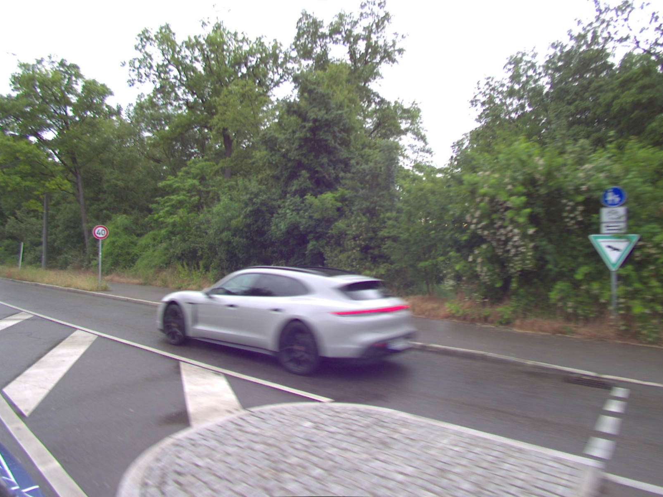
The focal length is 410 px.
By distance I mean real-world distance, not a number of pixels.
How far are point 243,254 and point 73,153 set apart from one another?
27797mm

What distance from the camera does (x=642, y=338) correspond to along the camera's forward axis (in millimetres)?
8310

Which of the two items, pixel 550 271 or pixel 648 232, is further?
pixel 550 271

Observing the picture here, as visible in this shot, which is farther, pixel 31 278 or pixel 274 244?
pixel 31 278

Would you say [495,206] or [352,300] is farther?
[495,206]

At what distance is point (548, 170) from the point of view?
8.86m

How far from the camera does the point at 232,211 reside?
69.8ft

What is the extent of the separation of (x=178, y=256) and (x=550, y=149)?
61.4ft

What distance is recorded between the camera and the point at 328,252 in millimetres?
15770

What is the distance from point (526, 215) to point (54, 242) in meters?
48.1

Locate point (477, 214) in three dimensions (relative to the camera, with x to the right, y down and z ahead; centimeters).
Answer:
(343, -77, 980)

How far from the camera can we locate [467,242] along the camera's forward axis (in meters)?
11.2

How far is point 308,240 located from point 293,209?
1.40 metres

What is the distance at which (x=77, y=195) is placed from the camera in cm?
4238

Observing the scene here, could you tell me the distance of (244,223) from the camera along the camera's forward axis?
1896cm

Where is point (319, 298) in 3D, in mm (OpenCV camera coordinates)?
(-164, 646, 5459)

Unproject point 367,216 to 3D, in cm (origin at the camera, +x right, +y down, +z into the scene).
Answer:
(136, -119, 1566)

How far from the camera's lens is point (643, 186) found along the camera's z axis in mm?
8570

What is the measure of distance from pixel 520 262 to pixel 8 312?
42.8 ft

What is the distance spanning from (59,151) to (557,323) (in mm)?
40814

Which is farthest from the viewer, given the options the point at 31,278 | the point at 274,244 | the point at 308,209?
the point at 31,278

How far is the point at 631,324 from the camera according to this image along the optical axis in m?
8.61

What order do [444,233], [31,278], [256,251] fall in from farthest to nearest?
[31,278]
[256,251]
[444,233]
